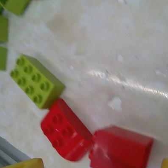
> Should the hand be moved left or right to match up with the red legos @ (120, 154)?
right
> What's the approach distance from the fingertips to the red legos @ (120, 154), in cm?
2.2 cm
